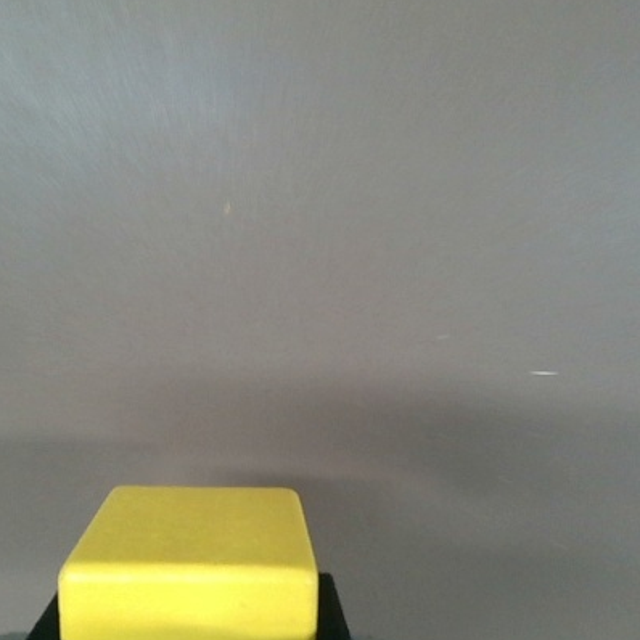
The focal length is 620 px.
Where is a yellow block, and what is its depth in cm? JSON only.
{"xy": [188, 582], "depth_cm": 12.8}
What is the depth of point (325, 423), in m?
0.232
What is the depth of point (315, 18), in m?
0.206
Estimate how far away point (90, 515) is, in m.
0.242
